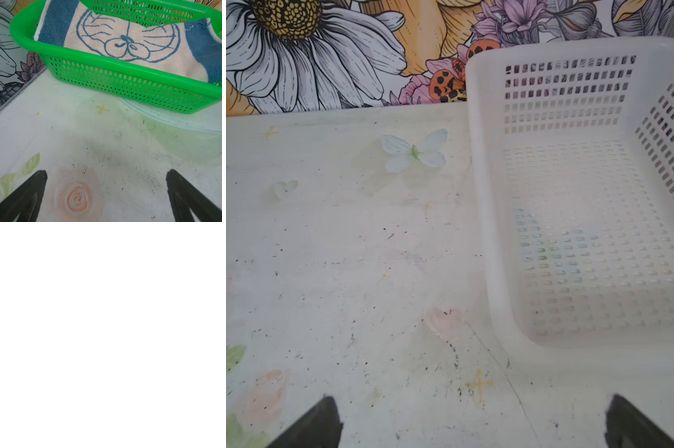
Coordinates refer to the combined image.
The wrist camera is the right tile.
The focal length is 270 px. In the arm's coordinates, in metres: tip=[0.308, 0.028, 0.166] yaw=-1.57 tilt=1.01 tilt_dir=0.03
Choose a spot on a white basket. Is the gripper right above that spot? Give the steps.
White basket: pixel (595, 230)
Going straight down, the gripper lands at: (479, 422)
Gap right in the image: about 0.139 m
Gap up in the image: about 0.180 m
Image right, in the arm's axes = (cos(yaw), sin(yaw)) = (cos(-1.57), sin(-1.57)) = (0.001, -1.000)
Image up, in the arm's axes = (-sin(yaw), cos(yaw)) = (1.000, 0.001)
Move = gap right * image right + gap up * image up = 0.139 * (0.001, -1.000) + 0.180 * (1.000, 0.001) = (0.180, -0.139) m
Goal = tip + move = (0.308, 0.028) + (0.180, -0.139) = (0.488, -0.111) m
Length of the move = sqrt(0.180^2 + (-0.139)^2) = 0.227 m
Lined up (within 0.02 m)? 0.227 >= 0.02, so no
